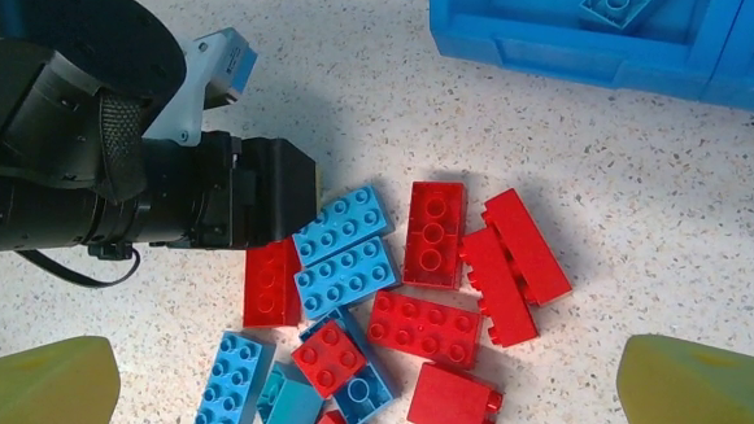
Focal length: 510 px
What gripper opening do I need for the small red rectangular plastic brick near (439, 202)? A rough figure will do. Answer in a sentence. Answer: To fit around the small red rectangular plastic brick near (439, 202), the fingers should spread 0.03 metres.
For a two-finger grasp, how wide is the red lego near (413, 326)? A rough figure will do. Tell me briefly. Answer: The red lego near (413, 326) is roughly 0.03 metres across.
Where along the depth axis is the red lego near (413, 326), counting from the camera? A rough figure will do. Answer in a sentence. Answer: As far as I can tell, the red lego near (413, 326) is 0.30 metres from the camera.
How far off is the small red rectangular plastic brick near (439, 202) from whoever took this picture? A rough figure will do. Answer in a sentence. Answer: From the viewpoint of this photo, the small red rectangular plastic brick near (439, 202) is 0.31 metres away.
